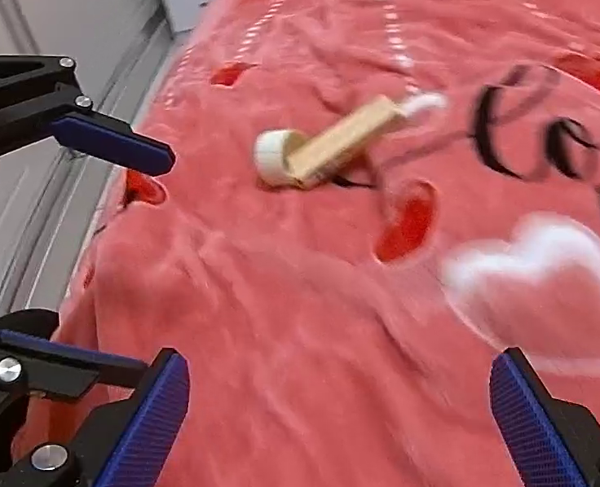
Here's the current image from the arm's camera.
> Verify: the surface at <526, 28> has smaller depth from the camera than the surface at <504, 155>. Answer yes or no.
no
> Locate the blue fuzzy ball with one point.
I can't tell, because I don't see any blue fuzzy ball.
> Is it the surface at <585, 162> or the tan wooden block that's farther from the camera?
the tan wooden block
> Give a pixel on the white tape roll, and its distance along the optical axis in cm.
<277, 157>, 36 cm
